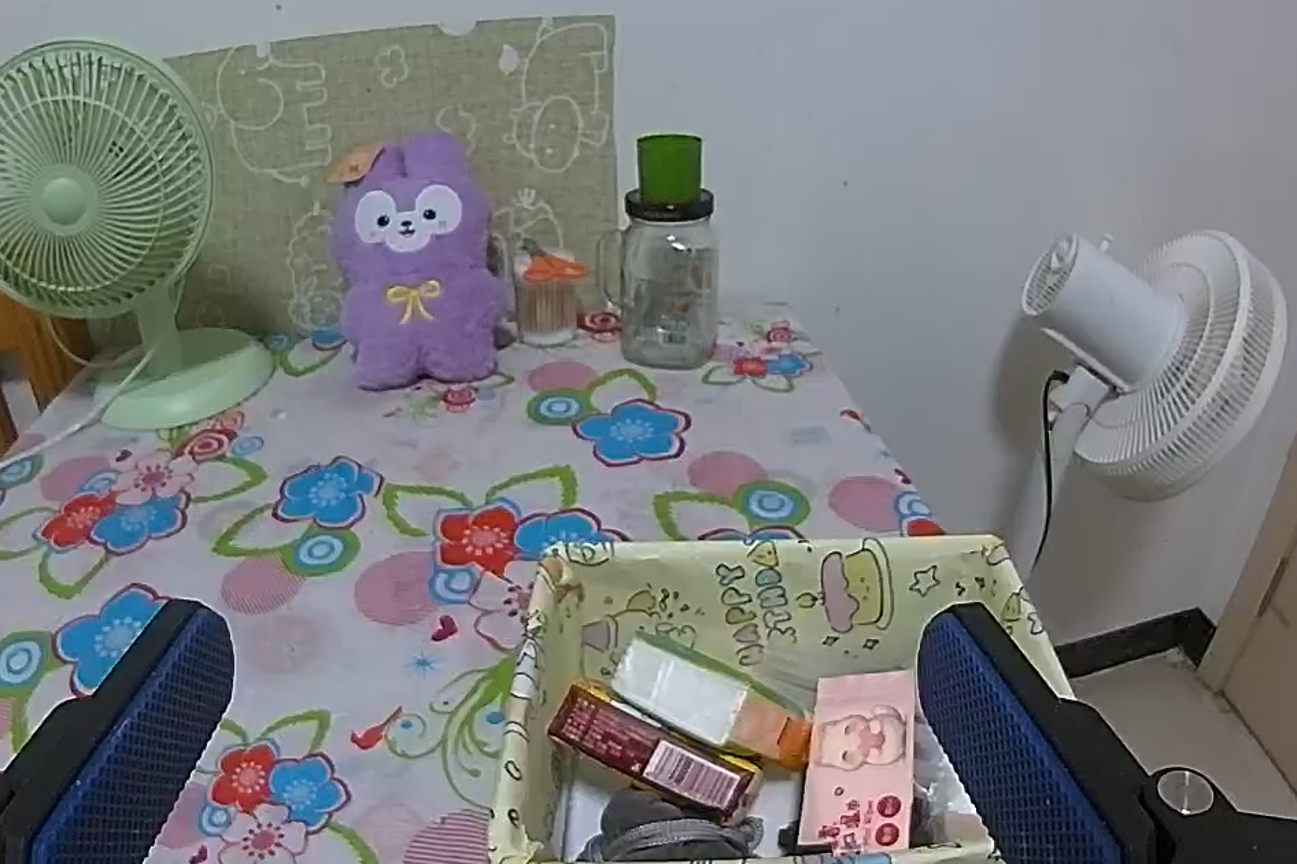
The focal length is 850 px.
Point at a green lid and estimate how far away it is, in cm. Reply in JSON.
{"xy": [667, 158], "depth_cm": 63.3}
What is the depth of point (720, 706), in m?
0.254
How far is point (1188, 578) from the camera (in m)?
1.089
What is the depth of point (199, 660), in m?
0.100
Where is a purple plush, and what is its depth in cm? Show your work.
Position in the image: (409, 239)
Edge pixels: (342, 271), (486, 251)
Span in pixels = √((486 - 342)² + (271 - 251)²) = 145 px
True span ≈ 12.1 cm
Distance = focal length · true span / span in pixels = 850 · 12.1 / 145 = 70.9 cm
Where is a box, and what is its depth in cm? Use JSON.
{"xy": [789, 609], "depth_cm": 33.5}
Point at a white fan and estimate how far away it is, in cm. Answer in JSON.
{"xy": [1178, 343], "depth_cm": 65.3}
